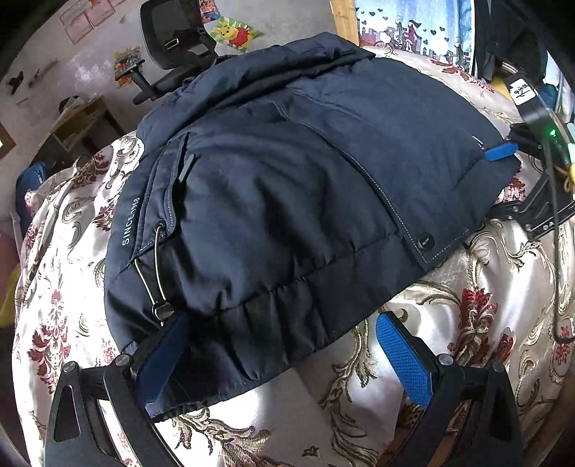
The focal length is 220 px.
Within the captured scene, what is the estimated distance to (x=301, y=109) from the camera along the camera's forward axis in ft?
0.78

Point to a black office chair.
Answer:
(172, 39)

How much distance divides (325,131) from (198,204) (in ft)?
0.48

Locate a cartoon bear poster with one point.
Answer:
[235,32]

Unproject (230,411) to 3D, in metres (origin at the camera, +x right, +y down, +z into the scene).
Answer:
(-0.028, 0.084, 0.091)

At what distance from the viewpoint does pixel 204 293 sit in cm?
10.2

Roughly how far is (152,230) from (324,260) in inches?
4.18

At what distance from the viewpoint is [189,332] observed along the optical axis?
0.10 meters

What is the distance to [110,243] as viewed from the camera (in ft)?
0.43

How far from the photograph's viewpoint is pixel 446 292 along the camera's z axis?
0.421 ft

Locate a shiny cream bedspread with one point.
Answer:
(484,305)

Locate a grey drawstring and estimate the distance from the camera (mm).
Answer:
[156,272], 104 mm

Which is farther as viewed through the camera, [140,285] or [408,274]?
[408,274]

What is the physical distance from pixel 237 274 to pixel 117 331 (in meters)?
0.08

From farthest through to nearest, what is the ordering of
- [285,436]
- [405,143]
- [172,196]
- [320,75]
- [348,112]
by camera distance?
[320,75] > [348,112] > [405,143] > [172,196] > [285,436]

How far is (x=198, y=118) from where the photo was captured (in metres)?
0.28

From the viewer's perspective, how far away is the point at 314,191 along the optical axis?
0.437ft

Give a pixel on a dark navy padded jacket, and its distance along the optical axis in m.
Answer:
(287, 172), 0.131 m

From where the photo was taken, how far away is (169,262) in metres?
0.11

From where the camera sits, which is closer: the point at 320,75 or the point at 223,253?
the point at 223,253

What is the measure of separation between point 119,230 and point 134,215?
17 mm

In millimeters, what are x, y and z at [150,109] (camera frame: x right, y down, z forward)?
(-1158, -1227, 1370)
